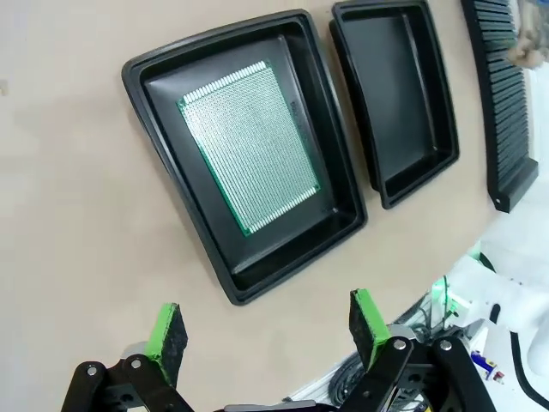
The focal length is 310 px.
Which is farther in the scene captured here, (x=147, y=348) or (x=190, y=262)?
(x=190, y=262)

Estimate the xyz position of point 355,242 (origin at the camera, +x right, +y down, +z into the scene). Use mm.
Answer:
(85, 34, 309)

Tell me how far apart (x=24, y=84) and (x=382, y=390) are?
0.252 metres

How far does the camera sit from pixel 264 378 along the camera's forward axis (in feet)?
0.997

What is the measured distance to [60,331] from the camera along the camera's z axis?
19.5 centimetres

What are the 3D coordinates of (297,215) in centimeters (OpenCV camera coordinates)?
(2.1, 0.5, 26.6)

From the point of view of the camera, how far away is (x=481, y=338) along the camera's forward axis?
86.5cm

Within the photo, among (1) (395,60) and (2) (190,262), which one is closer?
(2) (190,262)

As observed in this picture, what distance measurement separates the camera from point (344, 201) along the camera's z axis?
0.889 ft

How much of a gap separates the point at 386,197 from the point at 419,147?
3.85 inches

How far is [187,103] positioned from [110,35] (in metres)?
0.077

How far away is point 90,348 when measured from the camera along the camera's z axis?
8.27 inches

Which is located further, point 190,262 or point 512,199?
point 512,199

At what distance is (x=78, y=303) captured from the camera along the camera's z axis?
0.199 metres

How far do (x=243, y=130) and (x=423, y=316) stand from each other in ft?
2.245

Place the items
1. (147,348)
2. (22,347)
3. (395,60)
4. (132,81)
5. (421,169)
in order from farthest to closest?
1. (421,169)
2. (395,60)
3. (22,347)
4. (132,81)
5. (147,348)

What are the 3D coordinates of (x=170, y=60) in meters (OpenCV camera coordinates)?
(-0.064, -0.093, 0.171)

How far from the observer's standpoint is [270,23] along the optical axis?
0.187 metres

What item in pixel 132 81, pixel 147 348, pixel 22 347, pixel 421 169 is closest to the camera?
pixel 147 348

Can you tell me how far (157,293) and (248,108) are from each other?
16.0 centimetres

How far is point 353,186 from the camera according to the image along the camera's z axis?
0.841 feet

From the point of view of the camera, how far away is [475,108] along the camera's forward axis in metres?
0.367

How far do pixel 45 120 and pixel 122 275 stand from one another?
0.416 feet
